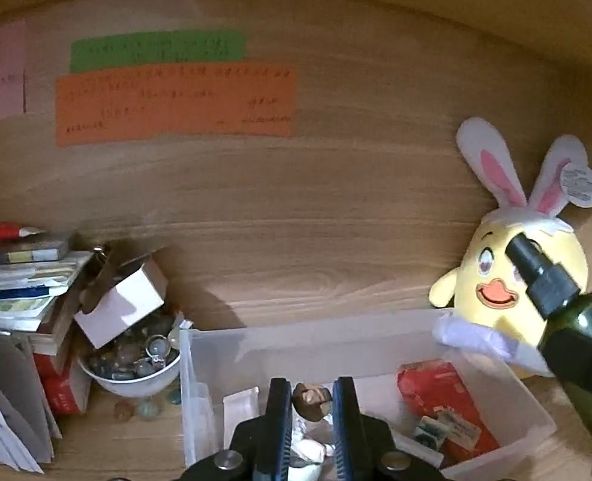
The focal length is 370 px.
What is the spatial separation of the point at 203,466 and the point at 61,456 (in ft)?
0.862

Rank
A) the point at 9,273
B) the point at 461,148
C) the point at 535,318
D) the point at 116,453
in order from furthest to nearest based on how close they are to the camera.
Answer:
the point at 461,148
the point at 535,318
the point at 116,453
the point at 9,273

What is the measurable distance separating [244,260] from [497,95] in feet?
1.058

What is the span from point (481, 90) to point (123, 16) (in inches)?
13.54

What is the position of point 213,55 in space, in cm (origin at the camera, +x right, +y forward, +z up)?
(-6.7, 27.0, 15.3)

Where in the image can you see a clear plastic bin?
[525,419]

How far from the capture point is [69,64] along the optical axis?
238 mm

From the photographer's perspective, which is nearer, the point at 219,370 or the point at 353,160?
the point at 219,370

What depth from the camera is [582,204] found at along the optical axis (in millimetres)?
304

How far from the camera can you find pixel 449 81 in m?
0.323

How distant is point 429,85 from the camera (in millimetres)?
321

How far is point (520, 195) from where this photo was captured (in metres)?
0.341

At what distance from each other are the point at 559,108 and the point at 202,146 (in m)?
0.409

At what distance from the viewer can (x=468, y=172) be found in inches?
14.65

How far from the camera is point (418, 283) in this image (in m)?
0.423

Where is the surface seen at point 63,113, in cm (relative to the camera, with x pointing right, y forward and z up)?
(-19.5, 25.4, 11.5)

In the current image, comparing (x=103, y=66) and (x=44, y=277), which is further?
(x=103, y=66)

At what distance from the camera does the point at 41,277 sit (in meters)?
0.213
